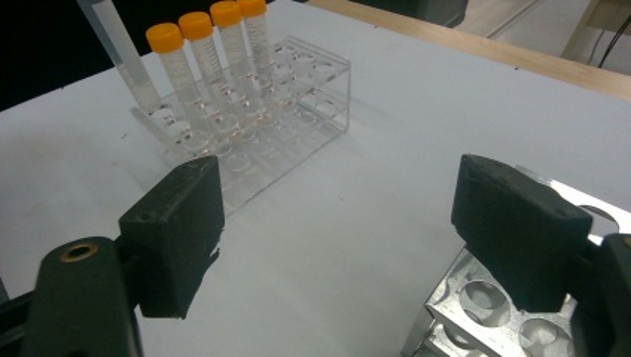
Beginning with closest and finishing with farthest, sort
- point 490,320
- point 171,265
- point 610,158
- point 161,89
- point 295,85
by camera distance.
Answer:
point 171,265 < point 490,320 < point 295,85 < point 610,158 < point 161,89

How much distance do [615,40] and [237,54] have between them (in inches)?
57.46

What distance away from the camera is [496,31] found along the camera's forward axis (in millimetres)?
1960

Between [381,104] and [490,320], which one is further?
[381,104]

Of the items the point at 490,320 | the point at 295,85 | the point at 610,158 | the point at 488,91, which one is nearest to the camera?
the point at 490,320

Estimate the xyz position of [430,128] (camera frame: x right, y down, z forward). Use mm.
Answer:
(112, -48, 313)

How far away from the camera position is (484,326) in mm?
123

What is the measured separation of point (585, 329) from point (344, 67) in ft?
0.760

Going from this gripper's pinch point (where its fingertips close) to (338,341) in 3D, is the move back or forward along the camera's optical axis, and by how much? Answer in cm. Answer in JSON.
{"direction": "forward", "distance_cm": 7.7}

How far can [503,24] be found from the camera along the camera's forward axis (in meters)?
2.031

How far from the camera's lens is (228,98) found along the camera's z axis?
244 mm

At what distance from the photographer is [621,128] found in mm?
300

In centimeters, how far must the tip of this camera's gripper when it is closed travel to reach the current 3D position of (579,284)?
6.7

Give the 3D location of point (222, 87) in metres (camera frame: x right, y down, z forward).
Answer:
(-0.072, -0.071, 0.252)

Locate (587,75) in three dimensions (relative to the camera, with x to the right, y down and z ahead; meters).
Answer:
(0.336, -0.128, 0.397)

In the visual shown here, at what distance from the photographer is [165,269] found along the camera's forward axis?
68 mm

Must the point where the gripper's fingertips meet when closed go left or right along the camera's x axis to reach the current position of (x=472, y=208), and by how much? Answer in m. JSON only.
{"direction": "right", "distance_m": 0.036}

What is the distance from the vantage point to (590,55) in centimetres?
124.4

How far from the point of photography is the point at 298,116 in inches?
11.39

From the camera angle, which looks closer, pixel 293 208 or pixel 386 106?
pixel 293 208

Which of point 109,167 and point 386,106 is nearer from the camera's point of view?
point 109,167

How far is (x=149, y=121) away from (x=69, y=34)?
1.735ft

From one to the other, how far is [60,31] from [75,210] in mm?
481

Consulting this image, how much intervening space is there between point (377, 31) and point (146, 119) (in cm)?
35.6

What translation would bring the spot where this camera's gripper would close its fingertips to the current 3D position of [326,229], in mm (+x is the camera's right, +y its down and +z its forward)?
(0, 32, 129)

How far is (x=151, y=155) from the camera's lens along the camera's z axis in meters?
0.307

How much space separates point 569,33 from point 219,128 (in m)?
2.451
